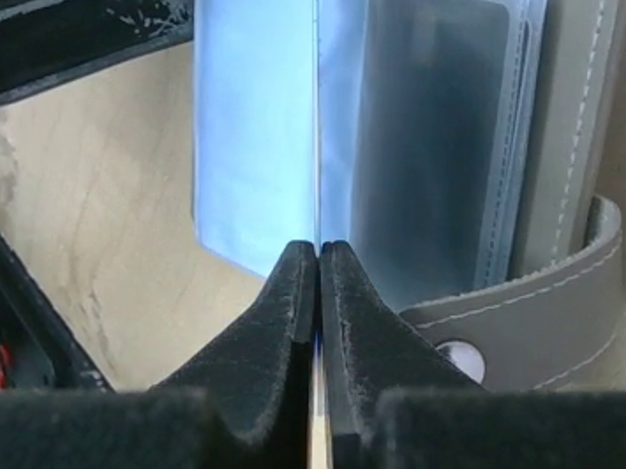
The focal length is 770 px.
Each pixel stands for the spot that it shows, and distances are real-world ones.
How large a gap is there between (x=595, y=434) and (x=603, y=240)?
0.115m

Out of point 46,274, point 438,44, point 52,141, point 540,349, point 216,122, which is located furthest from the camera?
point 46,274

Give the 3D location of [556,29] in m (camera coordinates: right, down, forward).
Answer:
(0.046, -0.039, 0.142)

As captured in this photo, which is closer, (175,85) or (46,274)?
(175,85)

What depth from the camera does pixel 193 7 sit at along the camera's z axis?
0.233m

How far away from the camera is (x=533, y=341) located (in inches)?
5.44

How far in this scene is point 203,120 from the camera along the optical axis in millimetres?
233

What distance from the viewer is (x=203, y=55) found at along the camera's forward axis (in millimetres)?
227

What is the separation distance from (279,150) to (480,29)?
7.4 cm

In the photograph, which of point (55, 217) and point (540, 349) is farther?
point (55, 217)

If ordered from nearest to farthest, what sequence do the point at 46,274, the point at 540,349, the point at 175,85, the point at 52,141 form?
1. the point at 540,349
2. the point at 175,85
3. the point at 52,141
4. the point at 46,274

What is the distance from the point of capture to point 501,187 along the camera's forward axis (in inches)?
6.26

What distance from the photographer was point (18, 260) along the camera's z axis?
44.4cm

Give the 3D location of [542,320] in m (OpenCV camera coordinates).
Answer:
(0.041, 0.015, 0.138)

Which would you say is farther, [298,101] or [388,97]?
[298,101]

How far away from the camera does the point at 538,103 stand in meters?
0.148

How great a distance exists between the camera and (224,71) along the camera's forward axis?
221 millimetres

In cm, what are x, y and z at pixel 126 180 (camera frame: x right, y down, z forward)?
(-7.8, -2.3, 32.2)

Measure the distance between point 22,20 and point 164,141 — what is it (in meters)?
0.083

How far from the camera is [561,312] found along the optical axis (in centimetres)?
13.9

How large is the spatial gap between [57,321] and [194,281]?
151mm

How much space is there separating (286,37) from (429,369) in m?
0.134

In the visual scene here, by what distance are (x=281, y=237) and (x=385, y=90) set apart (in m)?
0.058
